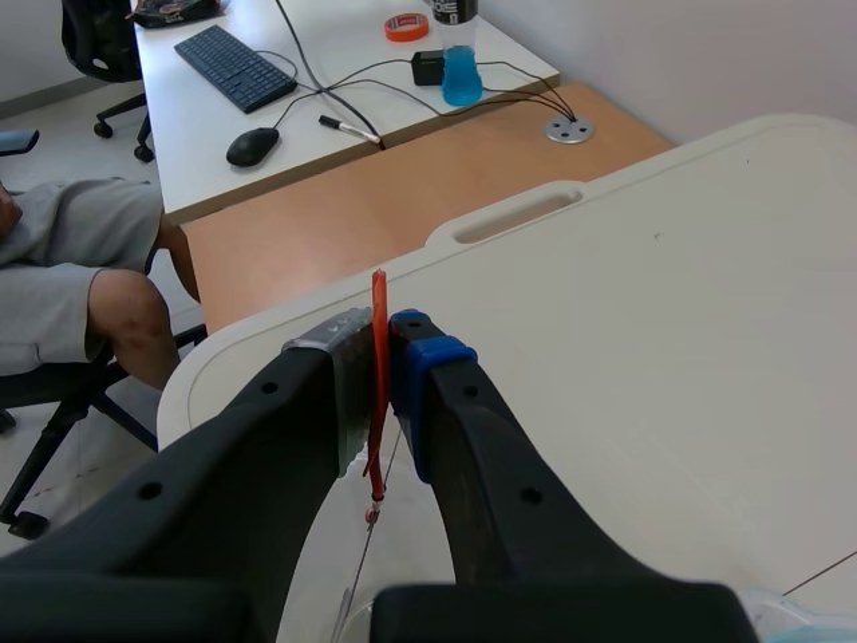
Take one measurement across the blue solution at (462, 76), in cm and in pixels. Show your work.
Real size ≈ 5.7 cm
Edges: (443, 76), (478, 76)
Size in pixels = 478 - 443 = 35 px
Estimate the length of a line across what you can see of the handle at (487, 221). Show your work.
Real size ≈ 12.9 cm
Edges: (426, 245), (584, 185)
Size in pixels = √((584 - 426)² + (245 - 185)²) = 169 px
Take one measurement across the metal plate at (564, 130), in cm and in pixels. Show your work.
Real size ≈ 7.3 cm
Edges: (545, 127), (593, 133)
Size in pixels = √((593 - 545)² + (133 - 127)²) = 48 px
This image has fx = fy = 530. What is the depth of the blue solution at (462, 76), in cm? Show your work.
Depth = focal length × real size / size in pixels = 530 × 5.7 / 35 = 86.3 cm
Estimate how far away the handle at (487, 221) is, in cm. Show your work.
Depth = focal length × real size / size in pixels = 530 × 12.9 / 169 = 40.5 cm
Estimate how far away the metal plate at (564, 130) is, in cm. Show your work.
Depth = focal length × real size / size in pixels = 530 × 7.3 / 48 = 80.6 cm
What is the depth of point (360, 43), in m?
1.048
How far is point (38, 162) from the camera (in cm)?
225.2
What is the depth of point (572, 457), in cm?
27.3
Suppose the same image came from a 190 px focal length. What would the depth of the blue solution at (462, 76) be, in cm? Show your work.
Depth = focal length × real size / size in pixels = 190 × 5.7 / 35 = 30.9 cm
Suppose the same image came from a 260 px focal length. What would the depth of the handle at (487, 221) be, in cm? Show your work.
Depth = focal length × real size / size in pixels = 260 × 12.9 / 169 = 19.8 cm
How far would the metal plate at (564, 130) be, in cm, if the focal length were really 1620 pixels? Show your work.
Depth = focal length × real size / size in pixels = 1620 × 7.3 / 48 = 246.4 cm
